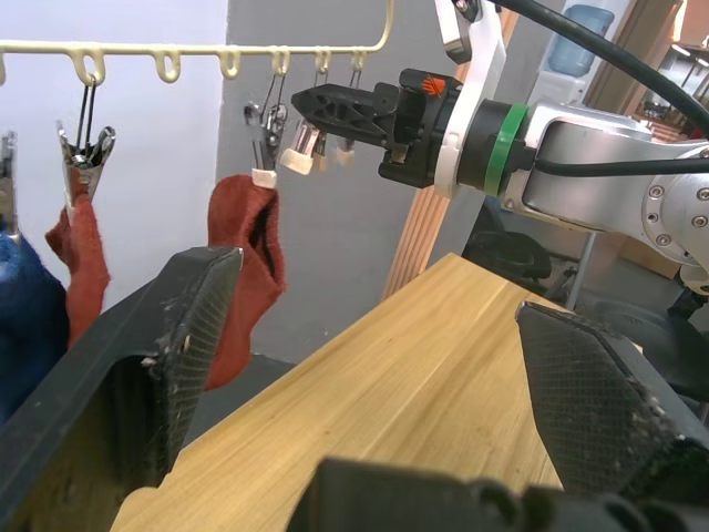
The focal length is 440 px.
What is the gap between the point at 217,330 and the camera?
8.6 cm

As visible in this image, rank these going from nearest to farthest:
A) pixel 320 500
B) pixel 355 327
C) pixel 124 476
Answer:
pixel 320 500
pixel 124 476
pixel 355 327

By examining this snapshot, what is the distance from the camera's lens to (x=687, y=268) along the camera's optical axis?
0.234m

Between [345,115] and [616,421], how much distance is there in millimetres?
203

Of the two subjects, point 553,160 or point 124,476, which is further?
point 553,160

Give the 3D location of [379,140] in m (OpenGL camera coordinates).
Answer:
(0.013, 0.069, -0.238)

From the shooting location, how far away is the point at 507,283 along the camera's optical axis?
0.602 metres

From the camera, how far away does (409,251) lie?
640mm

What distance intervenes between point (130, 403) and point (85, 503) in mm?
14

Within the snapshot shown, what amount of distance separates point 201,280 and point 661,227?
22.4cm

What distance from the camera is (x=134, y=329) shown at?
0.064 m

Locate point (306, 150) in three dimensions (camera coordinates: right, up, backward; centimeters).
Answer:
(-3.0, 7.0, -26.2)

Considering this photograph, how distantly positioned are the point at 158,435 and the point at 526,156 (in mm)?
208

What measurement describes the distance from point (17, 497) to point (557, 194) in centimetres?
23.5

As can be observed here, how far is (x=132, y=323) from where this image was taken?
65 millimetres

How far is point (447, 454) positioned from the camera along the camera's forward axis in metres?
0.356

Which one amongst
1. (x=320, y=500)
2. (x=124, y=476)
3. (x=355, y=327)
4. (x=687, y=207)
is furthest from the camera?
(x=355, y=327)

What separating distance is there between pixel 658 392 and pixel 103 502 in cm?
8.6

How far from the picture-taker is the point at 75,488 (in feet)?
0.188

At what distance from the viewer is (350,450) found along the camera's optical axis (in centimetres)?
35.5

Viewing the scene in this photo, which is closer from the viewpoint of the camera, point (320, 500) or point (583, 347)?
point (320, 500)

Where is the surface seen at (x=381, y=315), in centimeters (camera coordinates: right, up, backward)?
(3.1, -5.9, -52.5)

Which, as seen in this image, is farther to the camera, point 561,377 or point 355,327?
point 355,327
